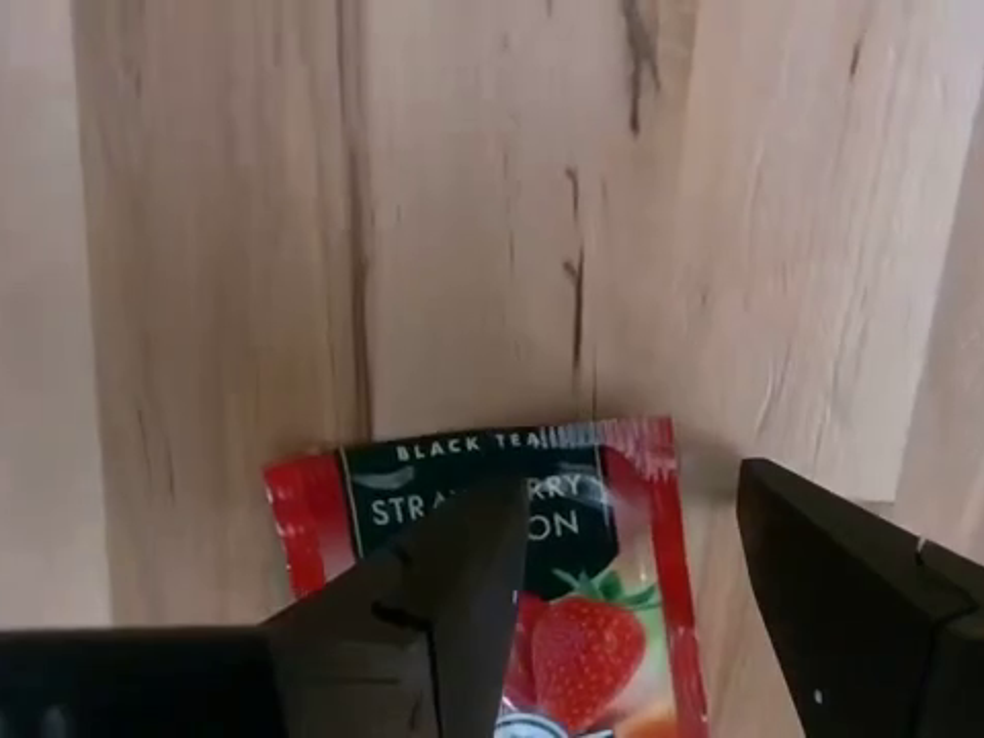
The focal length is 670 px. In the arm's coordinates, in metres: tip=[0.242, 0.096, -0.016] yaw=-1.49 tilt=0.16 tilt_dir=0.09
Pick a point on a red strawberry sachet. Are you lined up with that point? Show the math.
Red strawberry sachet: pixel (585, 650)
Going straight down, the gripper lands at: (644, 481)
Offset right in the picture ~ -0.010 m
Offset up in the picture ~ -0.026 m
Picture right, in the arm's axes = (cos(yaw), sin(yaw)) = (cos(-1.49), sin(-1.49)) = (0.081, -0.997)
Picture up, in the arm's axes = (-sin(yaw), cos(yaw)) = (0.997, 0.081)
Move = offset right * picture right + offset up * picture up = -0.010 * (0.081, -0.997) + (-0.026) * (0.997, 0.081) = (-0.027, 0.008) m
Target = tip + move = (0.242, 0.096) + (-0.027, 0.008) = (0.215, 0.104) m
Length of the move = sqrt((-0.027)**2 + 0.008**2) = 0.028 m
Lined up (within 0.02 m)? 0.028 >= 0.02, so no
